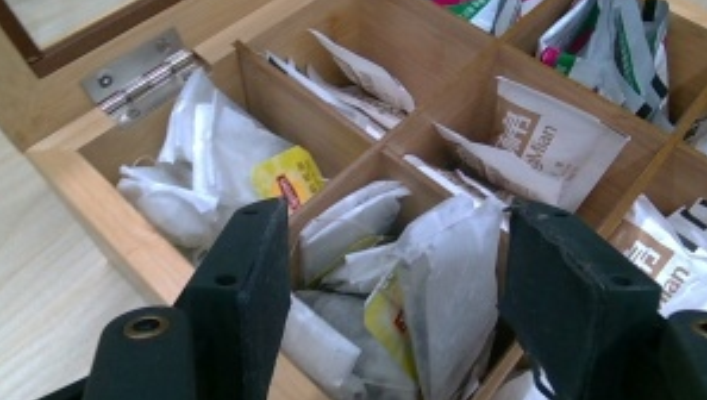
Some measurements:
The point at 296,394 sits 124 millimeters from the camera.
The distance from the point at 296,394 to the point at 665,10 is 209 millimeters.
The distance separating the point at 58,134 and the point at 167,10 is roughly 57 millimeters.
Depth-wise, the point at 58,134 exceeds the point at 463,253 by 40 millimeters.
